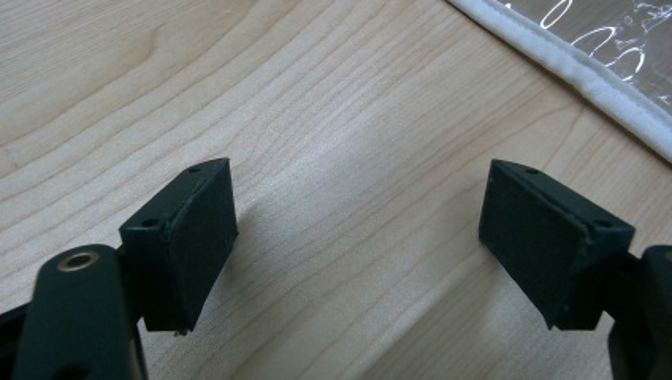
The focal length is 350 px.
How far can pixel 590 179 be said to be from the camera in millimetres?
111

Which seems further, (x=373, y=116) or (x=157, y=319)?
(x=373, y=116)

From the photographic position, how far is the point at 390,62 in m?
0.132

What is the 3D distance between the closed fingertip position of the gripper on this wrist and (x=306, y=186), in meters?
0.015

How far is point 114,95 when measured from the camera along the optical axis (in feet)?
0.407

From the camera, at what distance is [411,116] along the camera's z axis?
12.2 centimetres

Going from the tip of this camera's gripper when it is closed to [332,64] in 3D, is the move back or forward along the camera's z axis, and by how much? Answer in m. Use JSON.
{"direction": "forward", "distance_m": 0.023}

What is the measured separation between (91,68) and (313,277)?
116 millimetres

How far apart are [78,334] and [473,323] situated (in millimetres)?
88

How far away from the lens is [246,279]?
0.098m

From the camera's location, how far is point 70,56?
132mm

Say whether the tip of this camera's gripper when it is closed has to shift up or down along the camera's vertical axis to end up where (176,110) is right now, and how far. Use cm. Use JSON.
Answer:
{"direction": "up", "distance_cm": 2.4}

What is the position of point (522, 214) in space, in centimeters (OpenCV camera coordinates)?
(4.1, 0.5, 7.5)

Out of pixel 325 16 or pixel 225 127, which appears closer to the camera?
pixel 225 127

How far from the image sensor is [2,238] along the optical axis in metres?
0.102

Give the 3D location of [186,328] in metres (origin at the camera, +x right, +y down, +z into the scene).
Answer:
(-0.030, 0.028, 0.069)

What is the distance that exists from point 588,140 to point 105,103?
0.171 m

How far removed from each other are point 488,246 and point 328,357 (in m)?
0.054

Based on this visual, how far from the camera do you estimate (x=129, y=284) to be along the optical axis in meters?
0.063

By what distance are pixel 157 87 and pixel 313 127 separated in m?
0.060

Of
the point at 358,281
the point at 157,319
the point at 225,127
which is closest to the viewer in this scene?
the point at 157,319

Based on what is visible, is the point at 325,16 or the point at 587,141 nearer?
the point at 587,141

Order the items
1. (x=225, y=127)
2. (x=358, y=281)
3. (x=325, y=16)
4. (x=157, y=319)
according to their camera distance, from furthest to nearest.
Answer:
(x=325, y=16), (x=225, y=127), (x=358, y=281), (x=157, y=319)

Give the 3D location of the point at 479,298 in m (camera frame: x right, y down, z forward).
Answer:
(0.040, 0.030, 0.096)

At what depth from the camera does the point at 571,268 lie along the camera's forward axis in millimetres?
61

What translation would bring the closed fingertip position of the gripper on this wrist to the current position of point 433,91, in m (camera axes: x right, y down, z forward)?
(0.031, -0.032, 0.019)

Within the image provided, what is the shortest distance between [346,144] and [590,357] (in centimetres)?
9.1
